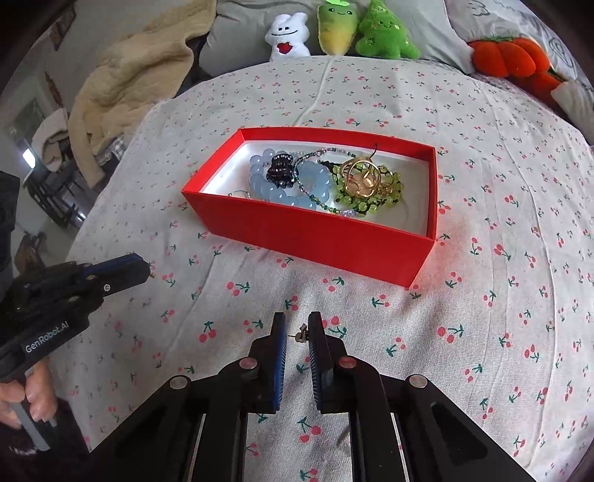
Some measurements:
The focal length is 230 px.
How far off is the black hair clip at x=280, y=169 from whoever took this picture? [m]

0.155

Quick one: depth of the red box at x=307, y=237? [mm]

142

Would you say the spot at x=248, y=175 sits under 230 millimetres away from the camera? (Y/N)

Y.

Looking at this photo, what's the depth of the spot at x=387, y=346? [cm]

12.7

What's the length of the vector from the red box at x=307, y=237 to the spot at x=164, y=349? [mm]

141

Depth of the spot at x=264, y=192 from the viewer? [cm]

15.5

